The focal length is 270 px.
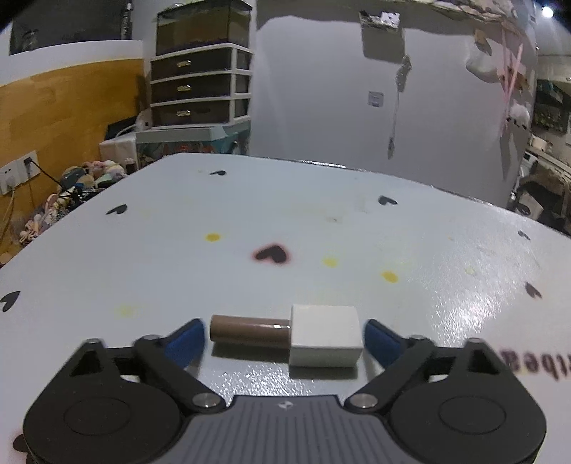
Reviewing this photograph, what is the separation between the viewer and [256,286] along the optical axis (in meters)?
0.20

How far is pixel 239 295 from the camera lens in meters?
0.19

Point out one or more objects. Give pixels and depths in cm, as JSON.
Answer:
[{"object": "white table", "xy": [286, 221], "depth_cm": 27.4}]

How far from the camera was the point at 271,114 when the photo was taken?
0.91m

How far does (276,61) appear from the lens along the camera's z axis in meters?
0.78

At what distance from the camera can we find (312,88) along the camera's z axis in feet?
2.68

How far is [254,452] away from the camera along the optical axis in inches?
1.73

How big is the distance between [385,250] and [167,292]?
19.5cm

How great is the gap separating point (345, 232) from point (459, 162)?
2.882 ft

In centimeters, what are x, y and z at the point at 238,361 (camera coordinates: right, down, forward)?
(-2.6, 5.8, 14.4)

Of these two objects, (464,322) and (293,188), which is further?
(293,188)

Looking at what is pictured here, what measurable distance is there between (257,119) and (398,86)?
54.5cm

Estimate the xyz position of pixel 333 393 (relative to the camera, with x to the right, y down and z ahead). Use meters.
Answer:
(0.026, 0.072, 0.130)

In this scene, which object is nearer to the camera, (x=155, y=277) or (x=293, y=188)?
(x=155, y=277)

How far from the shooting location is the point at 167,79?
679mm

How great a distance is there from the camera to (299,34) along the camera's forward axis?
692 mm

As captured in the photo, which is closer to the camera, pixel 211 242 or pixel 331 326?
pixel 331 326

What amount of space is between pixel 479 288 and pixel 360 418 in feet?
0.73
